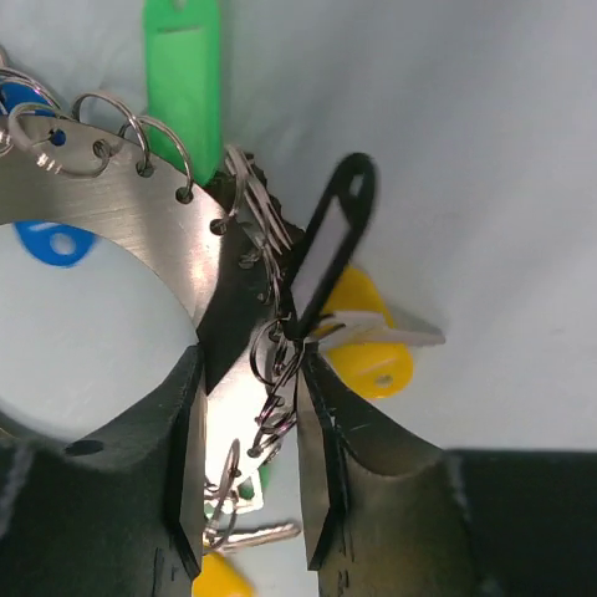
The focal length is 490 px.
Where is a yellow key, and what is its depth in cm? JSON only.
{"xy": [376, 370], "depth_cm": 14.9}
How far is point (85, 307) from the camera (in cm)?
15.5
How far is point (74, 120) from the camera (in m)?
0.127
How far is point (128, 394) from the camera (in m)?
0.166
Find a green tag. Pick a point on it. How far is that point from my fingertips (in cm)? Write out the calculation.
Where the fingertips would meet: at (255, 356), depth ≈ 14.9 cm
Green tag: at (180, 30), depth ≈ 11.7 cm
Ahead = object depth − fingertip depth = 11.7 − 14.9 = -3.2 cm
Right of the fingertips ≈ -1.8 cm
Down from the fingertips ≈ -8.2 cm
Total distance = √(ahead² + right² + down²) = √((-3.2)² + (-1.8)² + (-8.2)²) = 9.0 cm
